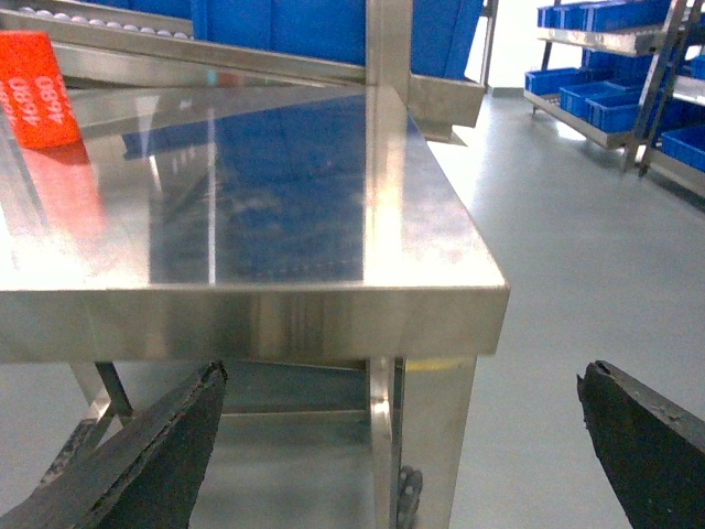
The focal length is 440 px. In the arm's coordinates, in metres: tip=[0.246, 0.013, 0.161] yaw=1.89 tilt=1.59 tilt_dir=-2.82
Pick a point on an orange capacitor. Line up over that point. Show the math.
Orange capacitor: pixel (35, 101)
Where the gripper would land: (392, 479)
Offset right in the picture ≈ -0.277 m
Offset up in the picture ≈ 0.296 m
Picture right, in the arm's axes = (cos(yaw), sin(yaw)) = (cos(1.89), sin(1.89)) = (-0.314, 0.949)
Picture up, in the arm's axes = (-sin(yaw), cos(yaw)) = (-0.949, -0.314)
Move = offset right × picture right + offset up × picture up = -0.277 × (-0.314, 0.949) + 0.296 × (-0.949, -0.314) = (-0.194, -0.356) m
New position = tip + move = (0.246, 0.013) + (-0.194, -0.356) = (0.052, -0.343) m
Length of the move = √((-0.194)² + (-0.356)²) = 0.405 m
Lined up already (within 0.02 m)? 0.405 ≥ 0.02, so no
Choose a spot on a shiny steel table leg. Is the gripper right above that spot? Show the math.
Shiny steel table leg: pixel (436, 385)
Where the gripper would land: (392, 479)
Offset right in the picture ≈ 0.031 m
Offset up in the picture ≈ 0.103 m
Picture right, in the arm's axes = (cos(yaw), sin(yaw)) = (cos(1.89), sin(1.89)) = (-0.314, 0.949)
Picture up, in the arm's axes = (-sin(yaw), cos(yaw)) = (-0.949, -0.314)
Move = offset right × picture right + offset up × picture up = 0.031 × (-0.314, 0.949) + 0.103 × (-0.949, -0.314) = (-0.107, -0.003) m
New position = tip + move = (0.246, 0.013) + (-0.107, -0.003) = (0.139, 0.010) m
Length of the move = √((-0.107)² + (-0.003)²) = 0.107 m
Lined up (within 0.02 m)? 0.107 ≥ 0.02, so no
